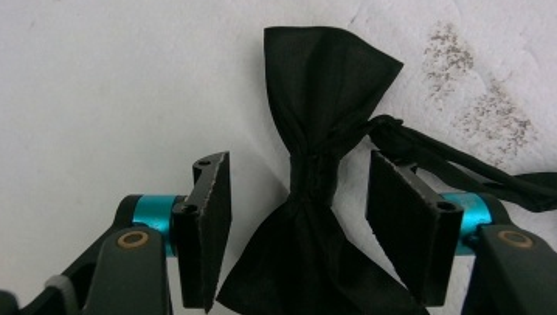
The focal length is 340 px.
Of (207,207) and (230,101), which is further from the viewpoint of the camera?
(230,101)

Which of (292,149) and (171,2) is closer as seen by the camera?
(292,149)

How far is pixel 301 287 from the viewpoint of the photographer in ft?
0.292

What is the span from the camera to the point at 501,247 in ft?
0.213

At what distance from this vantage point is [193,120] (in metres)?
0.125

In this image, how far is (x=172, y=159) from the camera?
0.404 ft

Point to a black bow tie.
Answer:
(317, 205)

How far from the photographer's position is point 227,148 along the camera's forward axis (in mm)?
123

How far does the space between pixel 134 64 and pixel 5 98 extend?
2.13 inches

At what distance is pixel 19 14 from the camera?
0.440ft

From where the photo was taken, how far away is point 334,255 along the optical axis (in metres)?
0.090

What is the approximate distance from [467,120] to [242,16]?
9.1 cm

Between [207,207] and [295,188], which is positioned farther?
[295,188]

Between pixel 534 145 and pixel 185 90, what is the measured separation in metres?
0.125

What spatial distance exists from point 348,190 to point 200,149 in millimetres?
54

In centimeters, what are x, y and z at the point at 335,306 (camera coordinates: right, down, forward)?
(1.5, 4.0, 8.9)

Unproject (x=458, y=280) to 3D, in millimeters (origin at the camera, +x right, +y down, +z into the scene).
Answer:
(51, 35, 97)

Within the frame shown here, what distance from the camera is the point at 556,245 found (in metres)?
0.114
